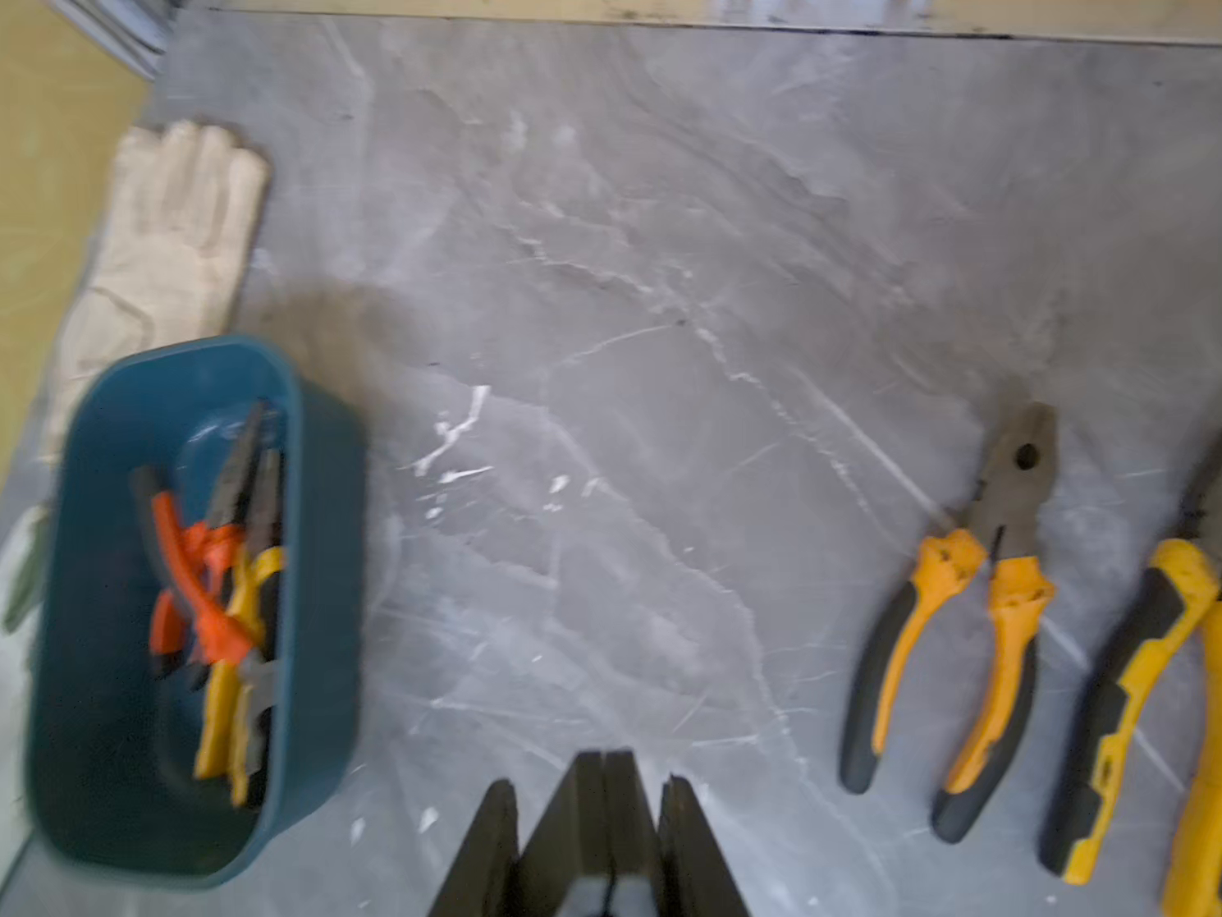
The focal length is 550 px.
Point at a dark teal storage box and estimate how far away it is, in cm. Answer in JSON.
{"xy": [143, 823], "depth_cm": 29.1}
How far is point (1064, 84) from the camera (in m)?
0.256
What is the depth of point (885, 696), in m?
0.221
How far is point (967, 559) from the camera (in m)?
0.219
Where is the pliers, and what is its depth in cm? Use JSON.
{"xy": [996, 535], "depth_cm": 22.4}
